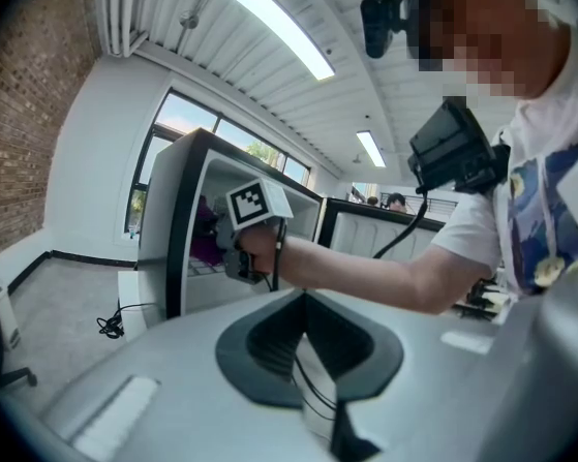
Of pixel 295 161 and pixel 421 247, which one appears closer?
pixel 421 247

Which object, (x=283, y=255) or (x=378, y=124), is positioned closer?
(x=283, y=255)

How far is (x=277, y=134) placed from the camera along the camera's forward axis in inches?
100.67

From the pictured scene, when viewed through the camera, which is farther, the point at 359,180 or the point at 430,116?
the point at 359,180

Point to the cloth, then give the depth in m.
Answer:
(208,240), 0.254 m

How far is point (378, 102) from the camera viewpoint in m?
1.226

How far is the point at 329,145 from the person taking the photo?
283.6 cm

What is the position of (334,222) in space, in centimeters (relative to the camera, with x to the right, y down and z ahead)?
(12.9, -2.3, 42.8)

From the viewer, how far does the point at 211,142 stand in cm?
16.6

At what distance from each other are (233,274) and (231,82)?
8.567 feet

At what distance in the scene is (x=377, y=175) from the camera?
339.3 centimetres

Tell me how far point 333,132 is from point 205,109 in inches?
85.26

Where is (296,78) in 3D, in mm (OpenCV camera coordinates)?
(53, -1819, 1338)

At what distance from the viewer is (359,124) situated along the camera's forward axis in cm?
190.7

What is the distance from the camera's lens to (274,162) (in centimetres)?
305.9

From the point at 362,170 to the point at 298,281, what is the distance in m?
4.197

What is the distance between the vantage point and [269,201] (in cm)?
21.2

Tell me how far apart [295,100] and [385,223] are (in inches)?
91.24
